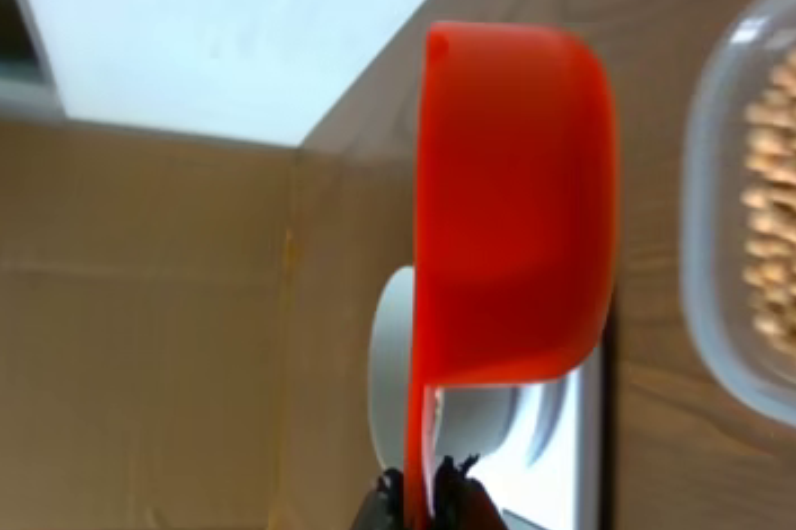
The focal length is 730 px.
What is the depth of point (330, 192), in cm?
95.7
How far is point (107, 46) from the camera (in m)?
0.831
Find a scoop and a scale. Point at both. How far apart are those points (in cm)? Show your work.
Scoop: pixel (515, 129), depth ≈ 9.8 cm
Scale: pixel (531, 427), depth ≈ 36.7 cm
Difference in the image plane ≈ 10.6 cm
Depth difference = 36.7 − 9.8 = 26.9 cm
Total distance = √(difference in the image plane² + depth difference²) = √(10.6² + 26.9²) = 28.9 cm
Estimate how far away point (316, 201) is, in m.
1.025
